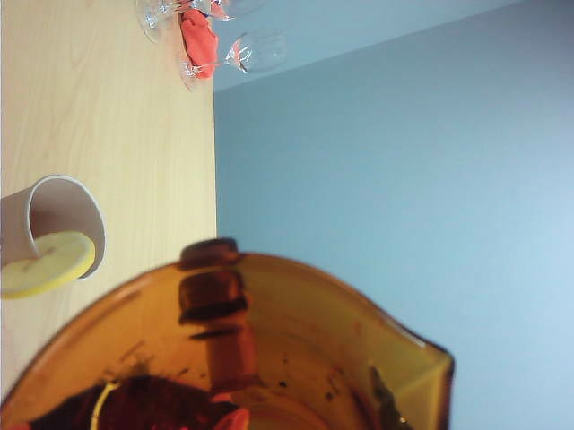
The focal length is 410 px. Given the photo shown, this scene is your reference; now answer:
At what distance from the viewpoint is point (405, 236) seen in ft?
6.041

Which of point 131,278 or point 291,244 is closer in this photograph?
point 131,278

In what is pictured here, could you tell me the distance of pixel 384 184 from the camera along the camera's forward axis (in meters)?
1.989

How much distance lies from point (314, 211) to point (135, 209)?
1513 mm

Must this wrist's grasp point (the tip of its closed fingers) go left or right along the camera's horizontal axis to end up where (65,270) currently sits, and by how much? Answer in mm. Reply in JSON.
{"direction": "left", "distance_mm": 126}

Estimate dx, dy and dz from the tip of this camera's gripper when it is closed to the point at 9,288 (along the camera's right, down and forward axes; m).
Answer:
(-0.156, 0.007, 0.143)

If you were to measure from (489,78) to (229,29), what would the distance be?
1401mm

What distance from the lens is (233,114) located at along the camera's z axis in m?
2.492

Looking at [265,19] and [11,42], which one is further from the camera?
[265,19]

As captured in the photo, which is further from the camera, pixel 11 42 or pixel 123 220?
pixel 123 220

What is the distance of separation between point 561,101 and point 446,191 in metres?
0.715

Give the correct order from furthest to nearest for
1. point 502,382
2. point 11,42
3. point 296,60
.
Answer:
point 296,60, point 502,382, point 11,42

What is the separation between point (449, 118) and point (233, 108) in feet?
4.108

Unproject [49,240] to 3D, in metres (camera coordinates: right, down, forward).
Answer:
(-0.160, 0.018, 0.271)

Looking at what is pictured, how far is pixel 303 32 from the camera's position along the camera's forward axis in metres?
2.317

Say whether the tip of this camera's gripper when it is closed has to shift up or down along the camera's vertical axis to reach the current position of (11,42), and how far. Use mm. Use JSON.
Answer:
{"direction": "up", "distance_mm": 202}

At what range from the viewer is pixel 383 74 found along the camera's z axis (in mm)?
2314

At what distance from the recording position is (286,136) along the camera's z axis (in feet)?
7.544

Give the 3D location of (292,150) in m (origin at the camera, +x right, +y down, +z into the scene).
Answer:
(0.004, -0.351, 2.242)

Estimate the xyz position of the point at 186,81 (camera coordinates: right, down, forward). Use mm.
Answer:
(-207, -257, 797)

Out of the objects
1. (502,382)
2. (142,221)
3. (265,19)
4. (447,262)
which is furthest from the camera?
(265,19)

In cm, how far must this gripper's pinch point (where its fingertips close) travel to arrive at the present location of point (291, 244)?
187.4

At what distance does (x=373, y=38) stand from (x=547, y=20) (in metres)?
0.916

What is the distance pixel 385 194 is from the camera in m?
1.963

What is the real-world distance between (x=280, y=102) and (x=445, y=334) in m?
1.560

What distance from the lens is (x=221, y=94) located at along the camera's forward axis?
8.516ft

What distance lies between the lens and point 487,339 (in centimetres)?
157.6
